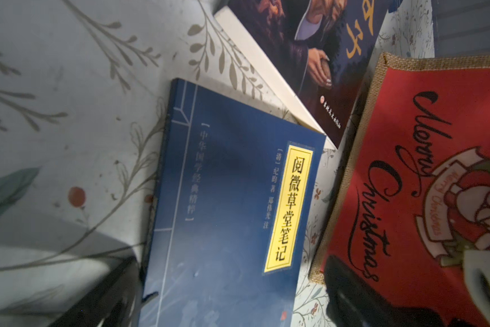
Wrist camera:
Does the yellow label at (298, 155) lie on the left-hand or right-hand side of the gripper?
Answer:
Right
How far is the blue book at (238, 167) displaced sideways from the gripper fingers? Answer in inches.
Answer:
Right 0.2 in
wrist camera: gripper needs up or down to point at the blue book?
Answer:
Up
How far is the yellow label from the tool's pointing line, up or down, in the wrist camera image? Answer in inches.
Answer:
Up 1.1 in
